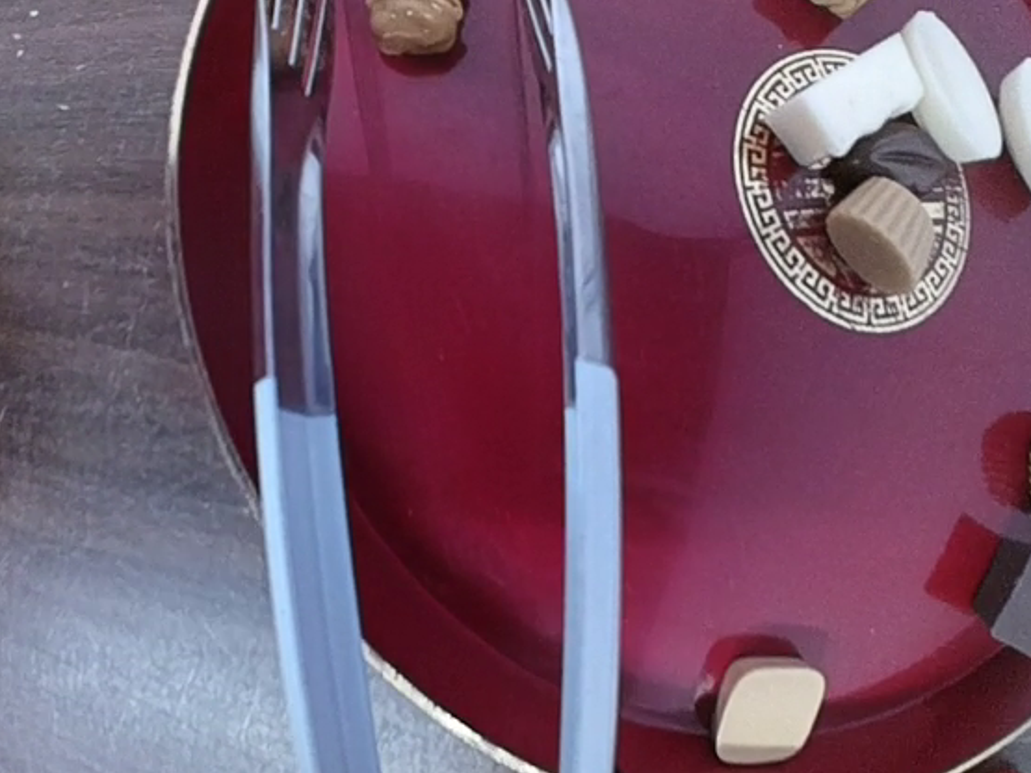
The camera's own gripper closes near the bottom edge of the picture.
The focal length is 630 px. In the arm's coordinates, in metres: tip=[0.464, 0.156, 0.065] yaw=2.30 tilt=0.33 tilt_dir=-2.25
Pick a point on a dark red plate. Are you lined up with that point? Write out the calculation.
Dark red plate: at (823, 456)
Spot straight below the gripper: (468, 692)
Error right in the image ≈ 0.083 m
Error up in the image ≈ 0.045 m
Image right, in the arm's axes = (cos(yaw), sin(yaw)) = (cos(2.30), sin(2.30)) = (-0.666, 0.746)
Image up, in the arm's axes = (-sin(yaw), cos(yaw)) = (-0.746, -0.666)
Move = error right * image right + error up * image up = 0.083 * (-0.666, 0.746) + 0.045 * (-0.746, -0.666) = (-0.089, 0.032) m
Goal = tip + move = (0.464, 0.156) + (-0.089, 0.032) = (0.375, 0.188) m
Length of the move = sqrt((-0.089)^2 + 0.032^2) = 0.095 m
Lined up (within 0.02 m)? 0.095 >= 0.02, so no
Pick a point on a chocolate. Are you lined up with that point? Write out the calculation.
Chocolate: at (881, 233)
Spot straight below the gripper: (468, 692)
Error right in the image ≈ 0.086 m
Error up in the image ≈ 0.093 m
Image right, in the arm's axes = (cos(yaw), sin(yaw)) = (cos(2.30), sin(2.30)) = (-0.666, 0.746)
Image up, in the arm's axes = (-sin(yaw), cos(yaw)) = (-0.746, -0.666)
Move = error right * image right + error up * image up = 0.086 * (-0.666, 0.746) + 0.093 * (-0.746, -0.666) = (-0.127, 0.002) m
Goal = tip + move = (0.464, 0.156) + (-0.127, 0.002) = (0.337, 0.158) m
Length of the move = sqrt((-0.127)^2 + 0.002^2) = 0.127 m
Lined up (within 0.02 m)? 0.127 >= 0.02, so no
